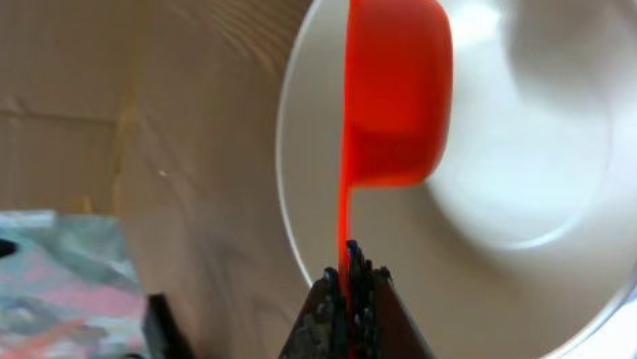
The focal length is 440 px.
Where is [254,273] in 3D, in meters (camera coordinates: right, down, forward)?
(-0.063, 0.093, 0.452)

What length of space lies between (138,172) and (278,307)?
0.50m

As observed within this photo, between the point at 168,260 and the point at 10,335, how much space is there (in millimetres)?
590

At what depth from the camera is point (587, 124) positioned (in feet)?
0.53

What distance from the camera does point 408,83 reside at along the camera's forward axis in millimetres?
106

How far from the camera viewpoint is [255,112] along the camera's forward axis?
457mm

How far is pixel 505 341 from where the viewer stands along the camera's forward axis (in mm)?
141

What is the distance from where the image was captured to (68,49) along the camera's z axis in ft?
2.57

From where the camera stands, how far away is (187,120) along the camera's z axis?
2.013 ft

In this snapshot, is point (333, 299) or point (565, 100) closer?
point (333, 299)

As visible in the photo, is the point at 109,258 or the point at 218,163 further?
the point at 109,258

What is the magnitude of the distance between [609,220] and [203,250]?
1.562 feet

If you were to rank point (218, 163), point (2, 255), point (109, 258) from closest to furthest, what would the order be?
point (2, 255) → point (218, 163) → point (109, 258)

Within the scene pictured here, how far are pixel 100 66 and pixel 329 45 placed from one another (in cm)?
74.4

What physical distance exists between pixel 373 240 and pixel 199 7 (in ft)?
1.63

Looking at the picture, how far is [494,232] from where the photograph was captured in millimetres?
193

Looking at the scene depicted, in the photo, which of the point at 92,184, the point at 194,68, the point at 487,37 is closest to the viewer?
the point at 487,37

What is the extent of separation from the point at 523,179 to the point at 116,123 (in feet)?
2.81

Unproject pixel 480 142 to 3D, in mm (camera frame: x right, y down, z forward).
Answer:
(75, -17, 200)

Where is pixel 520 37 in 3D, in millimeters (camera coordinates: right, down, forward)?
(87, -61, 182)

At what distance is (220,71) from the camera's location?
53.4 cm

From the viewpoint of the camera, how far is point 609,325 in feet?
0.57

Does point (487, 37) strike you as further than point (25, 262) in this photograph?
No
